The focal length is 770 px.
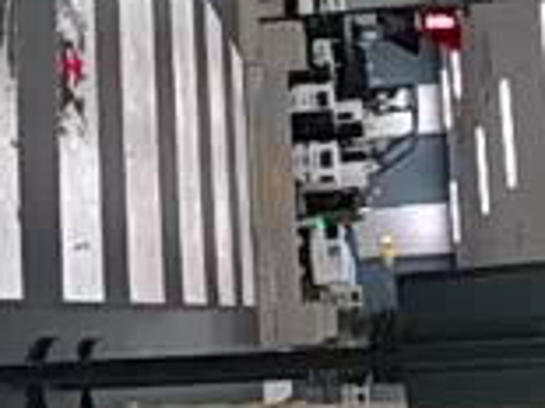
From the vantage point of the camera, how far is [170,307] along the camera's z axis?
162.02 inches

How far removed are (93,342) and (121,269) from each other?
19.05 inches

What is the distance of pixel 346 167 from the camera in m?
10.41

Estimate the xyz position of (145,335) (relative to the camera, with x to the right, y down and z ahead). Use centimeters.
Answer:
(-61.6, 63.9, 361.8)

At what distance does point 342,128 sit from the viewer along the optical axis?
34.333 ft

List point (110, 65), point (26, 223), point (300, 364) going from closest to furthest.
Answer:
point (300, 364)
point (26, 223)
point (110, 65)

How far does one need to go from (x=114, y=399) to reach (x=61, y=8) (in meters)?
1.60

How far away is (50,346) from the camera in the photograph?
256.8cm

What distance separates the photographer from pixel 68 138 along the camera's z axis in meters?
2.91

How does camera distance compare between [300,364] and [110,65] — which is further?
[110,65]

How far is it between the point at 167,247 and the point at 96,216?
1.02m

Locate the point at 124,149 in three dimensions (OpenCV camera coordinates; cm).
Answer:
(-69.9, -25.2, 356.6)

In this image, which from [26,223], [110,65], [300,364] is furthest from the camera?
[110,65]

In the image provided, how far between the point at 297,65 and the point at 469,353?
6.03m

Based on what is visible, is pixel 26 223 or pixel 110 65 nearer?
pixel 26 223

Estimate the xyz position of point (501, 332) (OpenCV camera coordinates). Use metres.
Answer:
(0.488, 0.279, 1.665)

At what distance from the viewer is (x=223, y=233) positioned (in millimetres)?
5604

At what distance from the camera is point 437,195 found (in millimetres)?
12475

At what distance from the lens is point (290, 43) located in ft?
24.09

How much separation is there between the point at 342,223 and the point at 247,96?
3.47 metres

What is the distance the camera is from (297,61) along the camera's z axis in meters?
7.41

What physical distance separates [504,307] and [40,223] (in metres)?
1.60

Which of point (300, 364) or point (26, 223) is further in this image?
point (26, 223)
